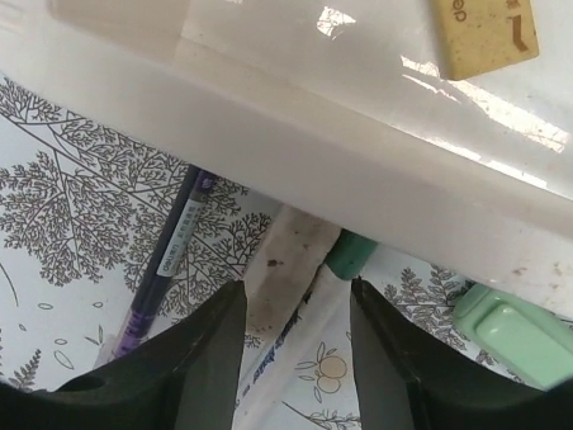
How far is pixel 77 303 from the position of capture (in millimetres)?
189

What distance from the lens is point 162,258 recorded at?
0.170 metres

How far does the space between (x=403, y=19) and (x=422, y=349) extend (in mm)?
98

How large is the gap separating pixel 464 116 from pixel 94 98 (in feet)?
0.353

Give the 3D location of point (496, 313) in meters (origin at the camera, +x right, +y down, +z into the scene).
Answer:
(0.066, 0.031, 0.153)

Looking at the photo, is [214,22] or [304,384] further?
[304,384]

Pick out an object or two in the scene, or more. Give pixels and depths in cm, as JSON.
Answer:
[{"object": "purple pen", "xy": [167, 259], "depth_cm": 16.9}]

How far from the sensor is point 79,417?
0.044 meters

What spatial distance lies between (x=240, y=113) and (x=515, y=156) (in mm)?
103

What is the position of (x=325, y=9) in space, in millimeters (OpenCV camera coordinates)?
(11, -60, 147)

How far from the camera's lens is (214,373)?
99 mm

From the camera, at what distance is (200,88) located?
0.279 ft

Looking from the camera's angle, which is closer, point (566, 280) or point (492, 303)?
point (566, 280)

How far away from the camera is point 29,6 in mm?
85

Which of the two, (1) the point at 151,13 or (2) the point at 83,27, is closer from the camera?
(2) the point at 83,27

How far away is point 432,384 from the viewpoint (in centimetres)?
7.2

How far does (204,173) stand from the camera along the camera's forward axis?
6.32 inches
